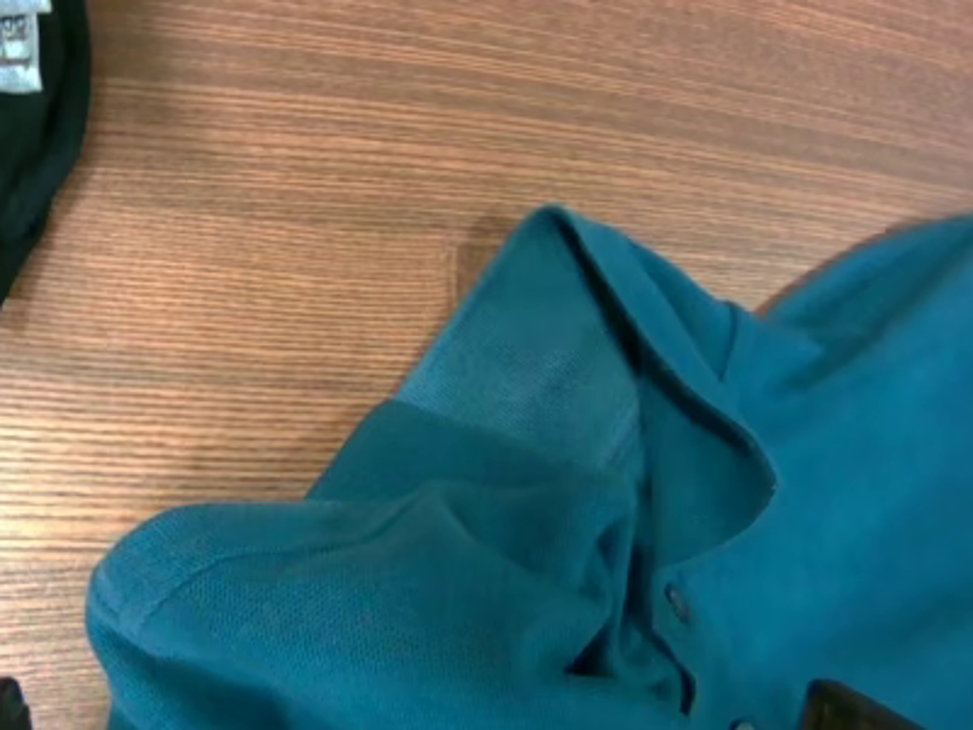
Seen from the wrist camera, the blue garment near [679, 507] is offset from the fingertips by 0.086 meters right.
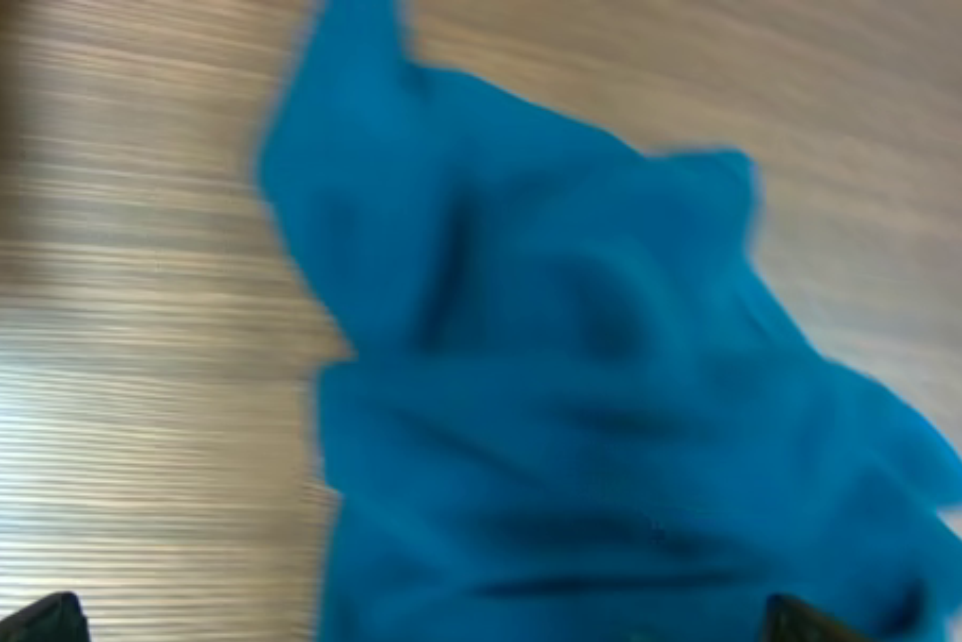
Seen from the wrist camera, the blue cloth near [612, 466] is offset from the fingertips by 0.073 meters right.
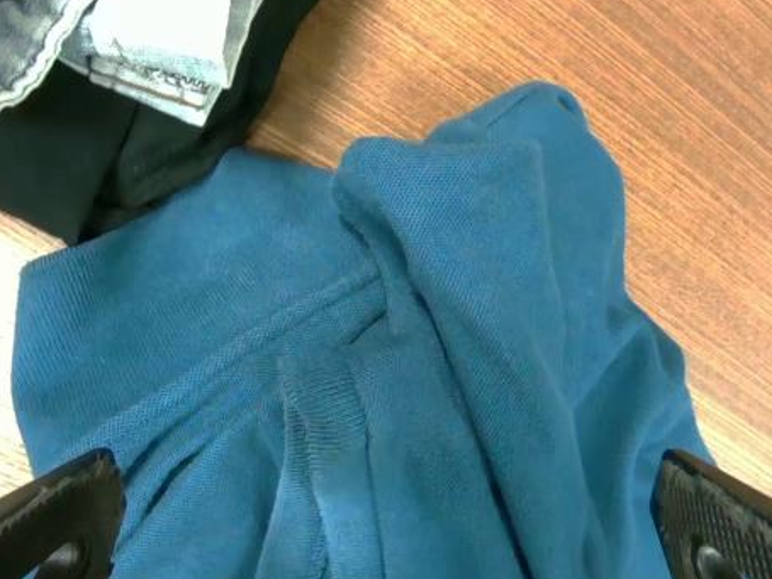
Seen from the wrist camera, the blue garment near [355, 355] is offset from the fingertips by 0.011 meters left.
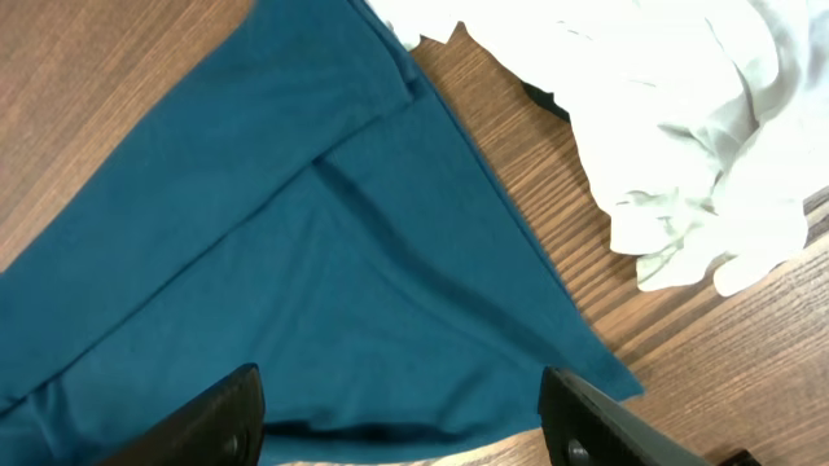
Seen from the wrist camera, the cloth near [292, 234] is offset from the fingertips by 0.092 meters left.
